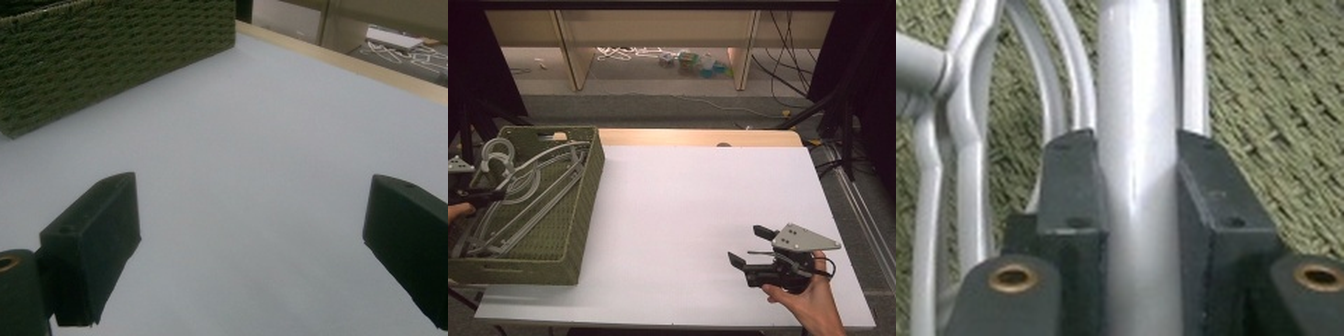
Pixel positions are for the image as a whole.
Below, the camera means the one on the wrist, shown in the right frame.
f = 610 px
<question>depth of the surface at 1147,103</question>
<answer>It's roughly 4.0 in from the lens.</answer>
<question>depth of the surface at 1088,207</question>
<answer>It's roughly 3.4 in from the lens.</answer>
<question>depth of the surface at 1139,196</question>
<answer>It's roughly 3.7 in from the lens.</answer>
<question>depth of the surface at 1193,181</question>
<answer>It's roughly 3.6 in from the lens.</answer>
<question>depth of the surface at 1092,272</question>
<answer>It's roughly 3.2 in from the lens.</answer>
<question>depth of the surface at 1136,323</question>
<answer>It's roughly 3.5 in from the lens.</answer>
